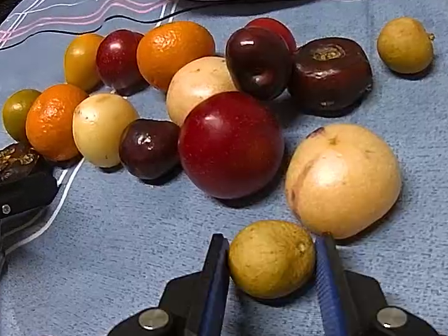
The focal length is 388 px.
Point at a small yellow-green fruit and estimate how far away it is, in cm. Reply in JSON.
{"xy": [271, 257], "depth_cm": 11.0}
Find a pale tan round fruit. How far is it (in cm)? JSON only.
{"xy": [341, 179], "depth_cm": 12.0}
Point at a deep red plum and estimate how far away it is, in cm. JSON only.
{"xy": [232, 145], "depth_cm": 13.7}
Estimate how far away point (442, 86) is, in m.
0.16
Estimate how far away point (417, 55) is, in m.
0.17
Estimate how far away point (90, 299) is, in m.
0.14
